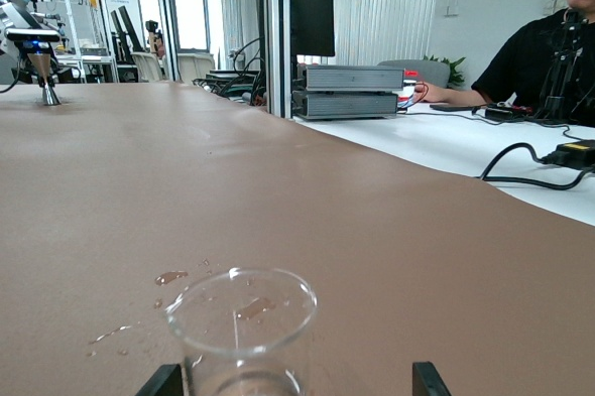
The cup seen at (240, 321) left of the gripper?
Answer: Yep
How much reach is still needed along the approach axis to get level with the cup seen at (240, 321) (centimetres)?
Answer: 5.3 centimetres along the approach axis.
